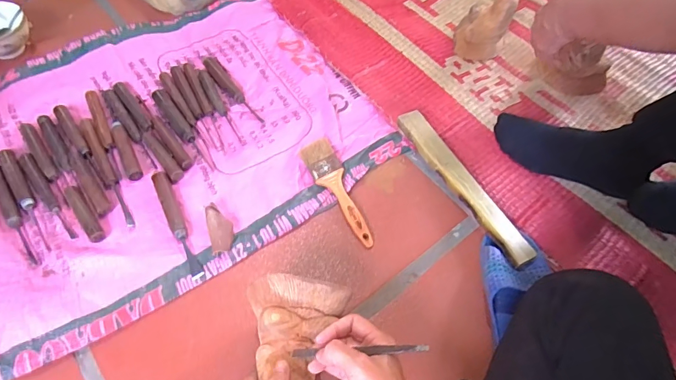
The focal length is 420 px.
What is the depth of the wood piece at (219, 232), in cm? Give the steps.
Opposite edges: (212, 202), (223, 252)
Actual span across the line of sight ~ 7.0 cm
Span in the image = sqrt((223 - 212)**2 + (252 - 202)**2) = 51 px
Distance from the camera = focal length * actual span / span in the image = 420 * 7.0 / 51 = 57.6 cm
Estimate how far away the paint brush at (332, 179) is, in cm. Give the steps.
Opposite edges: (311, 142), (371, 247)
Actual span across the line of sight ~ 17.5 cm
Span in the image = sqrt((371 - 311)**2 + (247 - 142)**2) = 121 px
Distance from the camera = focal length * actual span / span in the image = 420 * 17.5 / 121 = 60.7 cm
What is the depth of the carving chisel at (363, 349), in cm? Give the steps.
Opposite edges: (291, 354), (429, 348)
Actual span across the line of sight ~ 13.3 cm
Span in the image = sqrt((429 - 291)**2 + (354 - 348)**2) = 138 px
Distance from the camera = focal length * actual span / span in the image = 420 * 13.3 / 138 = 40.5 cm
